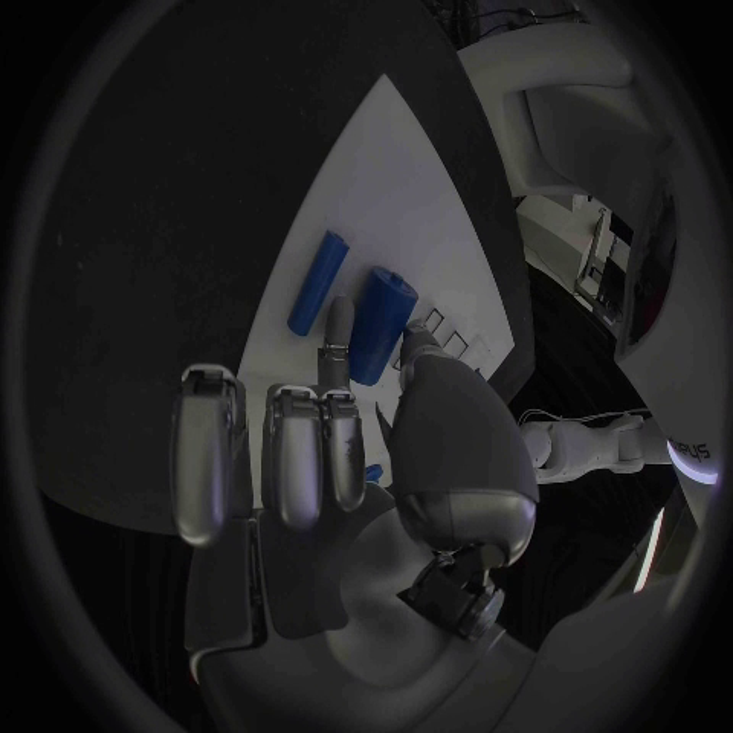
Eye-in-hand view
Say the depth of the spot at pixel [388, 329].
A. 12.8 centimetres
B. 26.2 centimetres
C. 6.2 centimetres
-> A. 12.8 centimetres
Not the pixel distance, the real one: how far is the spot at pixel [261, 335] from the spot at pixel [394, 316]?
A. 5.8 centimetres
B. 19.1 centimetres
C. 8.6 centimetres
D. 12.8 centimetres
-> C. 8.6 centimetres
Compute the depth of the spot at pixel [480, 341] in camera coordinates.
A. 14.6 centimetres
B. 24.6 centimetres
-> B. 24.6 centimetres
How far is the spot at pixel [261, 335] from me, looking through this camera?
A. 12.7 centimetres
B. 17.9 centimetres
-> A. 12.7 centimetres
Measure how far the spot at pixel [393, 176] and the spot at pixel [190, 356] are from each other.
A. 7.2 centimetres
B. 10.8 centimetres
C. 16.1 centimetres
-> C. 16.1 centimetres
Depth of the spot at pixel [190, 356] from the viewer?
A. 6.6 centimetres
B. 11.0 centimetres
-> B. 11.0 centimetres
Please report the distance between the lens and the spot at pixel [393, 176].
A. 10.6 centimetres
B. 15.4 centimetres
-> A. 10.6 centimetres
